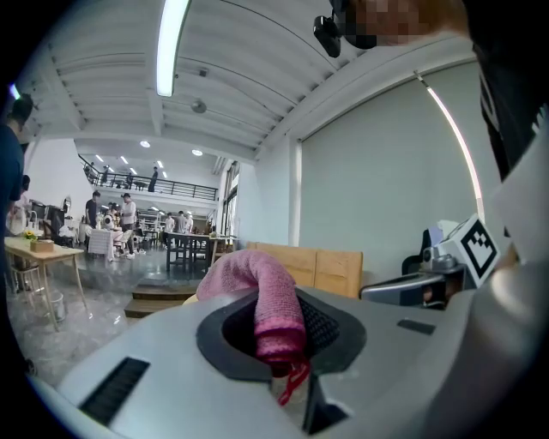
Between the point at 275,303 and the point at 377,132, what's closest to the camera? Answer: point at 275,303
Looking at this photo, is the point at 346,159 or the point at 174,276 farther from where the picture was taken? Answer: point at 174,276
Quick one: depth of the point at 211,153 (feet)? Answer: 7.4
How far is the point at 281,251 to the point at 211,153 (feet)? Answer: 7.6
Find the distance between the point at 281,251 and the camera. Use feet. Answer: 5.1
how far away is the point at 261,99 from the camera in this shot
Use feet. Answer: 4.7
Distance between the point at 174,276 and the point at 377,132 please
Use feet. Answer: 11.7
